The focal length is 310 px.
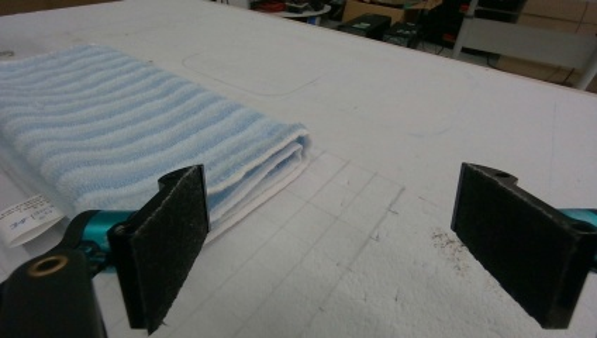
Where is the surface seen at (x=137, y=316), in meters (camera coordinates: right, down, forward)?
(-0.035, 0.032, 0.066)

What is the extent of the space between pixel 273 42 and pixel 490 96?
257mm

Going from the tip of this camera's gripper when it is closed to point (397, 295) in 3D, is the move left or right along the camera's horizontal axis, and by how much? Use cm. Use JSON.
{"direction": "right", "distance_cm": 3.5}

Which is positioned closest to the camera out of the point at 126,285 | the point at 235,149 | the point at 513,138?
the point at 126,285

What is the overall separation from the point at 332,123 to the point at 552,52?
5.976 ft

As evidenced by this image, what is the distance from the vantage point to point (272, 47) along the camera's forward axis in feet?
1.252

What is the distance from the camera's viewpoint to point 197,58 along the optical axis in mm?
342

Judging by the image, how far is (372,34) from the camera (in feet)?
5.254

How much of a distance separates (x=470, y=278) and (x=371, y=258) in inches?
1.81

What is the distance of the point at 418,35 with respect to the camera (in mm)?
1706

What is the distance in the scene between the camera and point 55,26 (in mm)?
415

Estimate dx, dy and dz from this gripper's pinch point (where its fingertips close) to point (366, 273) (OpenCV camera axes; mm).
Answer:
(23, 42, 28)

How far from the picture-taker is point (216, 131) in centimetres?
19.0

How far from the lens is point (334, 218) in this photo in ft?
0.543

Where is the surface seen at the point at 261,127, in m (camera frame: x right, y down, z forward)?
(-0.023, -0.026, 0.195)

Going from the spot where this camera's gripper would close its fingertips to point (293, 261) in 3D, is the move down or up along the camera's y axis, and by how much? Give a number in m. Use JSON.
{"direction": "down", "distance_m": 0.037}

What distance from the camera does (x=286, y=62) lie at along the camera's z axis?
0.341m

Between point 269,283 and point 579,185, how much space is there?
0.685 ft

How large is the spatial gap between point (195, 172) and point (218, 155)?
0.257 feet

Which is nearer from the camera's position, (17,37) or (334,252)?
(334,252)

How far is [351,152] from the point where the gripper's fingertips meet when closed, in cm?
10.6

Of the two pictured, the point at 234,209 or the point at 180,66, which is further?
the point at 180,66

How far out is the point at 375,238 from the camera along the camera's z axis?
0.156m

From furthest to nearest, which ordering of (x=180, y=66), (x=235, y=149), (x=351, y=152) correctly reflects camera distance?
1. (x=180, y=66)
2. (x=351, y=152)
3. (x=235, y=149)

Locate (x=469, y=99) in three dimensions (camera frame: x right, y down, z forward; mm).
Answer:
(164, -66, 291)

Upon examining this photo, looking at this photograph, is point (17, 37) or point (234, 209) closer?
point (234, 209)

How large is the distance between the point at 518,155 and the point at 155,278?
0.247 m
